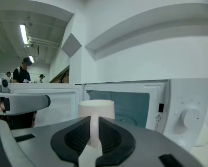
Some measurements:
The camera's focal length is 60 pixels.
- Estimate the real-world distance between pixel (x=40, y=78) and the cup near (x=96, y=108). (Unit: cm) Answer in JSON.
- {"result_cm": 430.9}
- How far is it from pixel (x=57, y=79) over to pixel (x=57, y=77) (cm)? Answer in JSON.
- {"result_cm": 17.8}
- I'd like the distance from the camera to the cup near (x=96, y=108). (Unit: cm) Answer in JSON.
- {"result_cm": 11.1}
